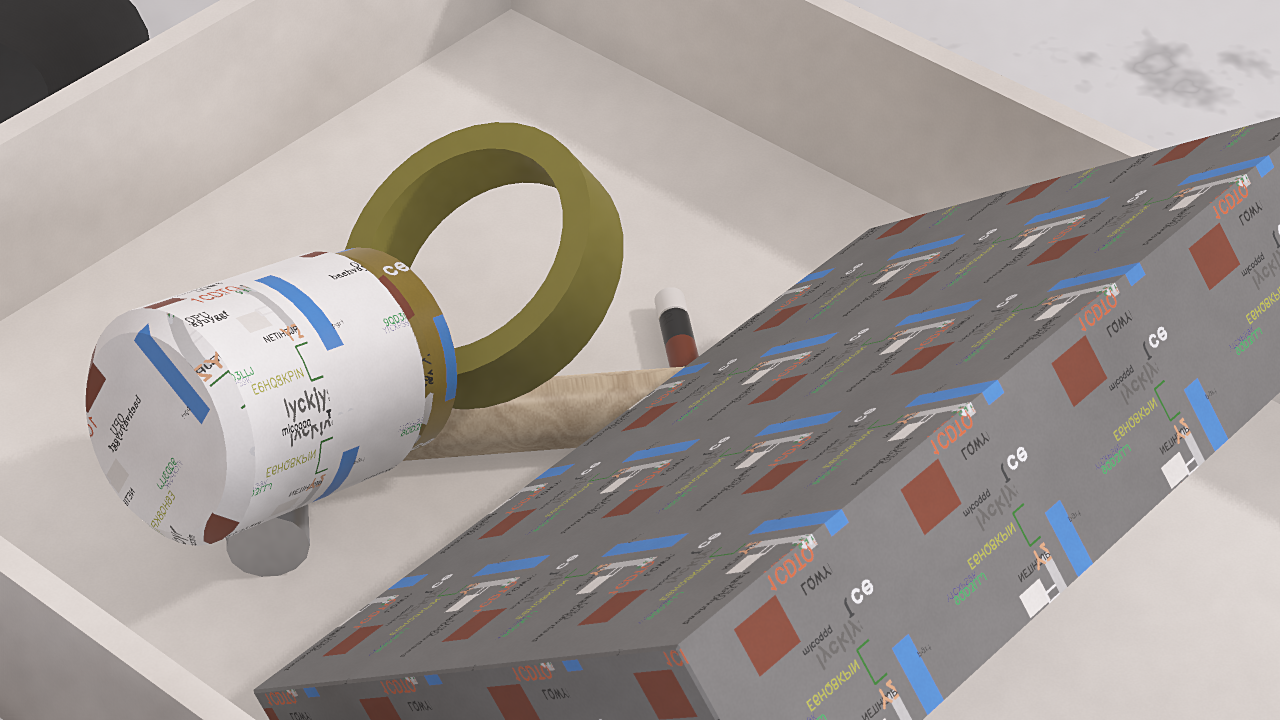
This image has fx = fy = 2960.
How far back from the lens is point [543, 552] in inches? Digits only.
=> 33.2
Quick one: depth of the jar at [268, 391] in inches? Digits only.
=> 34.9
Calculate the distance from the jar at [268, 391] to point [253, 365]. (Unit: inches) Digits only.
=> 0.4
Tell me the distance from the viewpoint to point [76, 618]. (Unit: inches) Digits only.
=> 33.6
